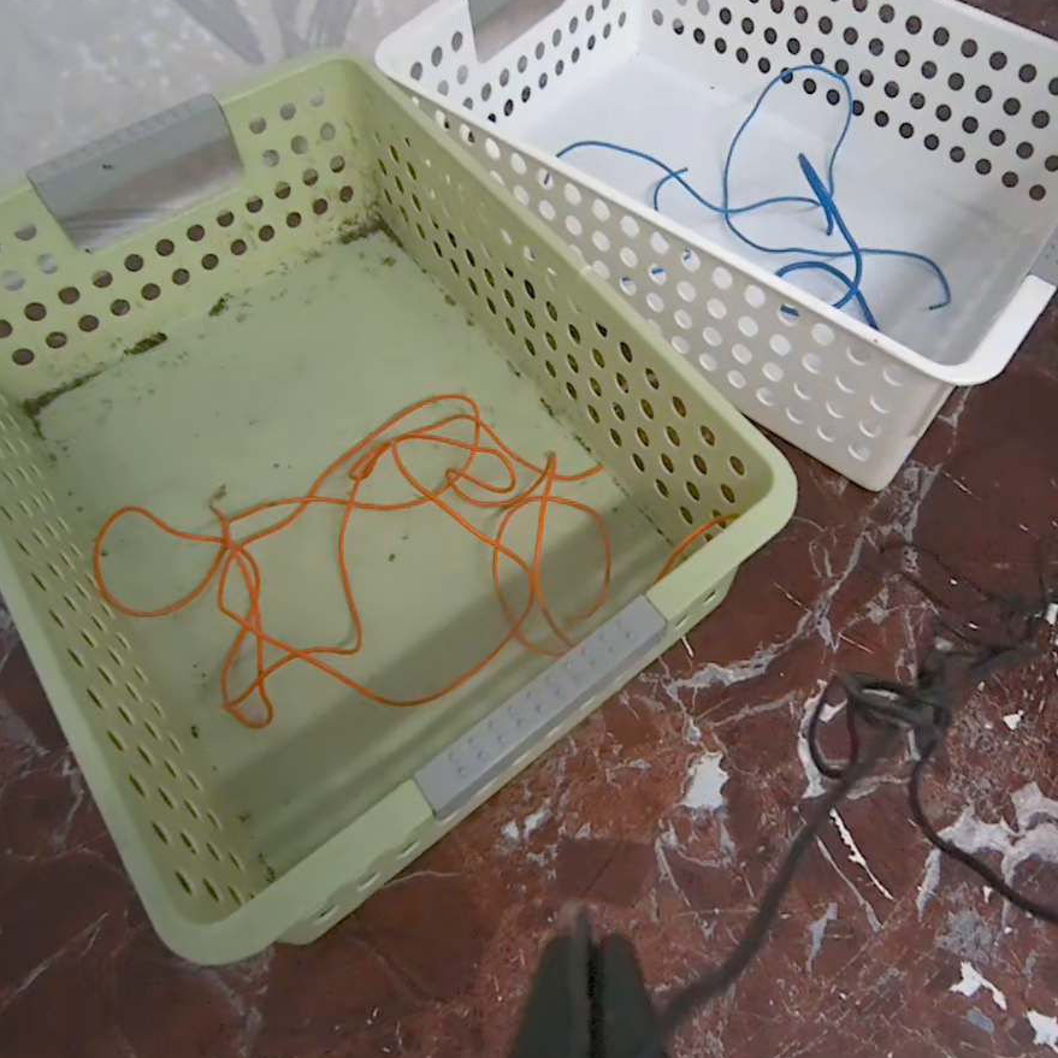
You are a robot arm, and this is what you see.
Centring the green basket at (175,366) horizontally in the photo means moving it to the right.
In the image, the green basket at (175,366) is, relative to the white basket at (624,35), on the left.
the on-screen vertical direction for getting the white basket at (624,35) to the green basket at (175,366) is down
